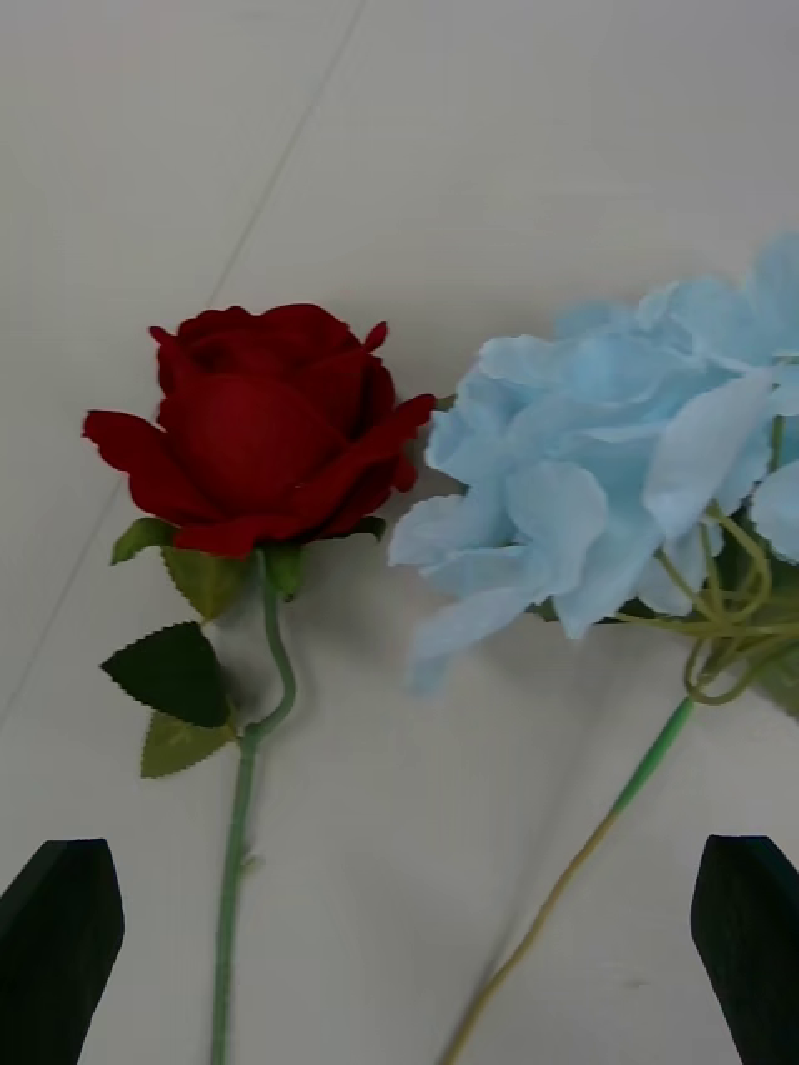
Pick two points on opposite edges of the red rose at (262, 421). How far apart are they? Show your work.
Actual size ≈ 7.8 cm
Edge pixels: (142, 508), (385, 333)
Apparent size = sqrt((385 - 142)^2 + (508 - 333)^2) = 299 px
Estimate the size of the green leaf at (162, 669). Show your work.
Actual size ≈ 3.0 cm
Edge pixels: (146, 636), (189, 723)
Apparent size = sqrt((189 - 146)^2 + (723 - 636)^2) = 97 px
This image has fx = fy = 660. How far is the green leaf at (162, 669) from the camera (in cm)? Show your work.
Distance from the camera = focal length * actual size / apparent size = 660 * 3.0 / 97 = 20.4 cm
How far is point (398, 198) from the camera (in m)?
0.206
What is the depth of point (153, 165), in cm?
22.7
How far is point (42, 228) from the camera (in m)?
0.242
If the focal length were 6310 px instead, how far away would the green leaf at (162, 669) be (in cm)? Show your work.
Distance from the camera = focal length * actual size / apparent size = 6310 * 3.0 / 97 = 195.2 cm
